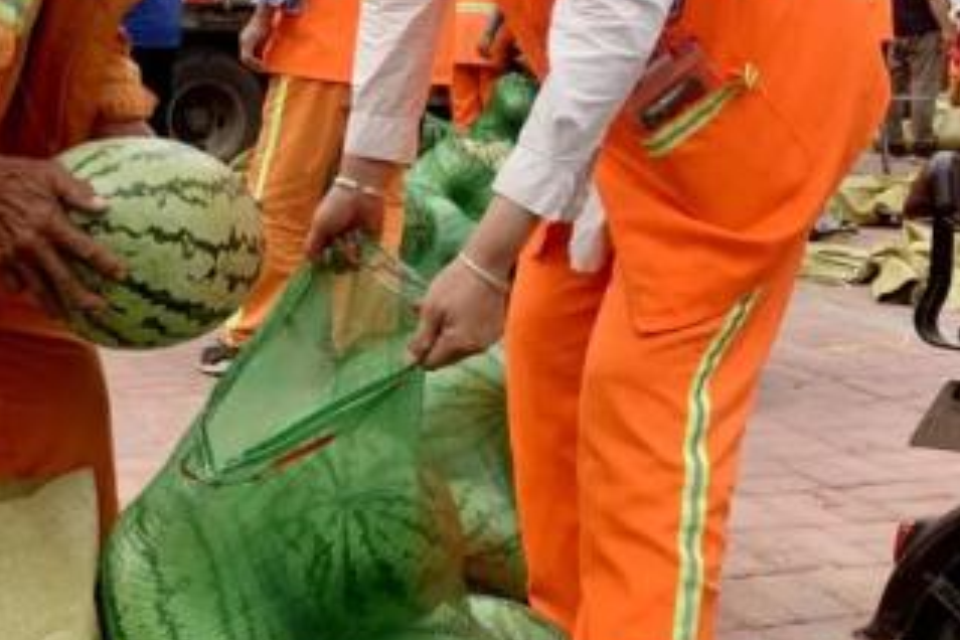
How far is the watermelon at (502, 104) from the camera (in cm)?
558.6
